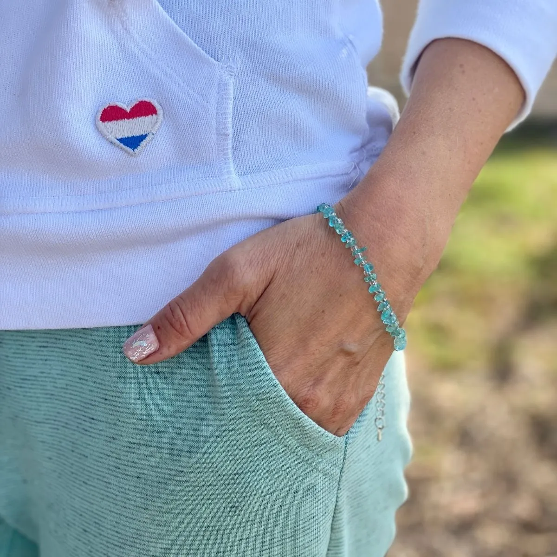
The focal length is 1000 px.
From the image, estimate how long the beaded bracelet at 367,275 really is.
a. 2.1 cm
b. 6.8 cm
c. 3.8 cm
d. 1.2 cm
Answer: b
